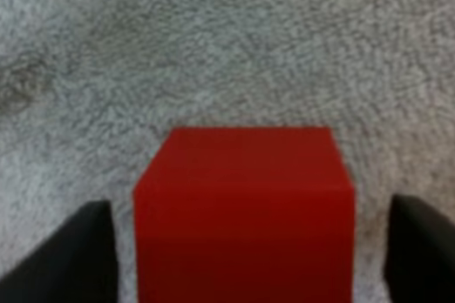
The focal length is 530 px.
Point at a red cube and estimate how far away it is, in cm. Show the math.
Pixel: (244, 211)
Endpoints: (135, 215), (354, 215)
Apparent size = 354 - 135 = 219 px
True size ≈ 3.8 cm
Depth = focal length · true size / apparent size = 530 · 3.8 / 219 = 9.2 cm
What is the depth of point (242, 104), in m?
0.130
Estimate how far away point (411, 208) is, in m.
0.101
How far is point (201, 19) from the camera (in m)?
0.125
